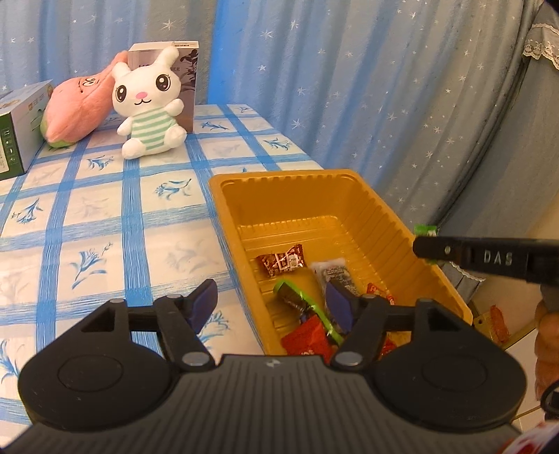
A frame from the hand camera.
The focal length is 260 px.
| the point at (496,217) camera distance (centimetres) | 77 |
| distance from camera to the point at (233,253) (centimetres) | 22 |
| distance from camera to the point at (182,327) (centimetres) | 7 |
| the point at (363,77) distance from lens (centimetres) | 69 |
